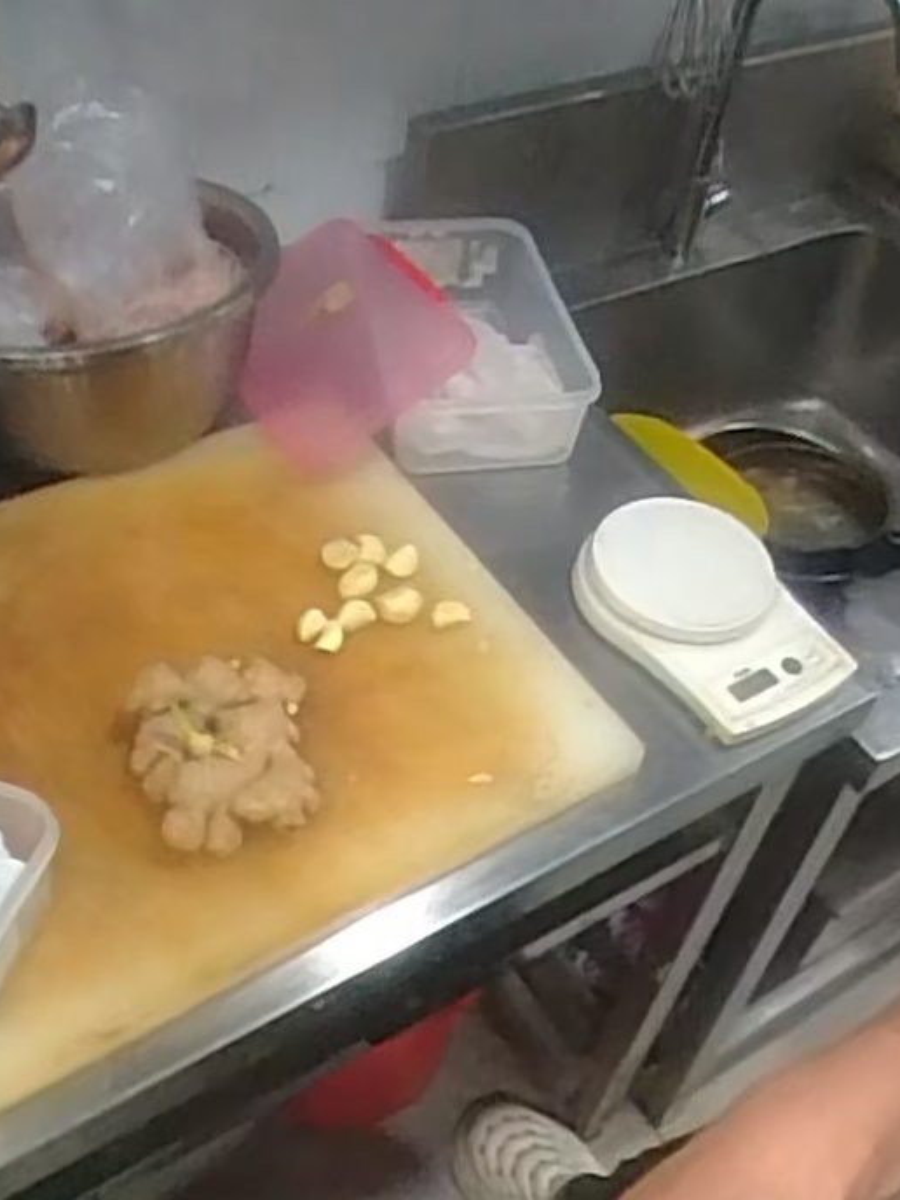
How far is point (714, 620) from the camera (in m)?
0.818
